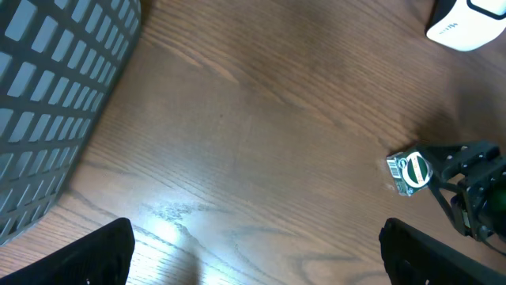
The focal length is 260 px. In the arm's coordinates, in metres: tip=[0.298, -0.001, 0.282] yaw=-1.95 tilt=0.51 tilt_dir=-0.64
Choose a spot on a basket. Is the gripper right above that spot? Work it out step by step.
Basket: pixel (55, 95)
Spot straight below the gripper: (225, 172)
Error right in the picture ≈ -0.159 m
Error up in the picture ≈ 0.080 m
Picture right, in the arm's axes = (cos(yaw), sin(yaw)) = (cos(-1.95), sin(-1.95)) = (-0.370, -0.929)
Picture up, in the arm's axes = (-sin(yaw), cos(yaw)) = (0.929, -0.370)
Move = error right × picture right + error up × picture up = -0.159 × (-0.370, -0.929) + 0.080 × (0.929, -0.370) = (0.133, 0.118) m
Target = tip + move = (0.298, -0.001) + (0.133, 0.118) = (0.431, 0.117) m
Distance to move = √(0.133² + 0.118²) = 0.178 m
Lined up (within 0.02 m)? 0.178 ≥ 0.02, so no
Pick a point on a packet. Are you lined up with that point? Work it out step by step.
Packet: pixel (410, 173)
Spot straight below the gripper: (225, 172)
Error right in the picture ≈ 0.282 m
Error up in the picture ≈ 0.000 m
Picture right, in the arm's axes = (cos(yaw), sin(yaw)) = (cos(-1.95), sin(-1.95)) = (-0.370, -0.929)
Picture up, in the arm's axes = (-sin(yaw), cos(yaw)) = (0.929, -0.370)
Move = error right × picture right + error up × picture up = 0.282 × (-0.370, -0.929) + 0.000 × (0.929, -0.370) = (-0.104, -0.262) m
Target = tip + move = (0.298, -0.001) + (-0.104, -0.262) = (0.194, -0.263) m
Distance to move = √((-0.104)² + (-0.262)²) = 0.282 m
Lined up (within 0.02 m)? 0.282 ≥ 0.02, so no
